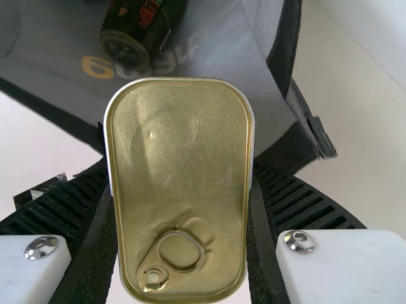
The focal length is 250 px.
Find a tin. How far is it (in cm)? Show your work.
Position in the image: (181, 177)
Endpoints: (111, 191), (249, 191)
Apparent size = 249 - 111 = 138 px
True size ~ 5.3 cm
Depth = focal length * true size / apparent size = 250 * 5.3 / 138 = 9.6 cm
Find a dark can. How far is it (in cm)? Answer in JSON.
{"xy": [136, 35], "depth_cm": 26.4}
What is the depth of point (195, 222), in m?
0.10
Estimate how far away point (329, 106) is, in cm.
27.5
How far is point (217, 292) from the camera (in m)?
0.10
